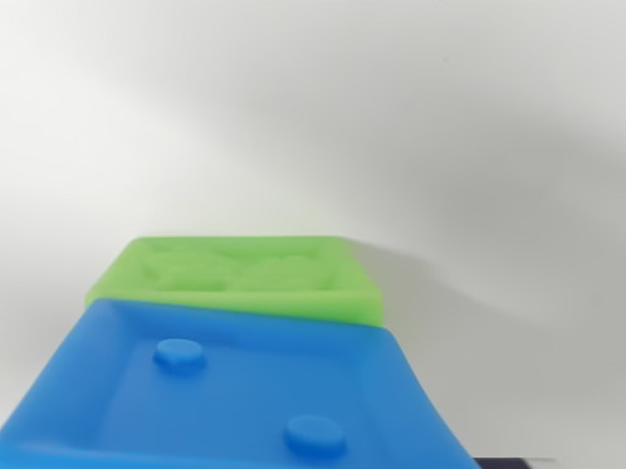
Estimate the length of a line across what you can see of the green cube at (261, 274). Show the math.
Real span ~ 5.4 cm
Edge pixels: (112, 264), (373, 282)
Apparent span = sqrt((373 - 112)**2 + (282 - 264)**2) = 262 px
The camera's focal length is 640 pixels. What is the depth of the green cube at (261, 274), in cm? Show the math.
Distance from the camera = focal length * real span / apparent span = 640 * 5.4 / 262 = 13.2 cm
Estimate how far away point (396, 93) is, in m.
0.154
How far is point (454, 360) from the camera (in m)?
0.173
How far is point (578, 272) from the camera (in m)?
0.166
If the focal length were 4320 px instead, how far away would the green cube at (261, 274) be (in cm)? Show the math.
Distance from the camera = focal length * real span / apparent span = 4320 * 5.4 / 262 = 89.0 cm
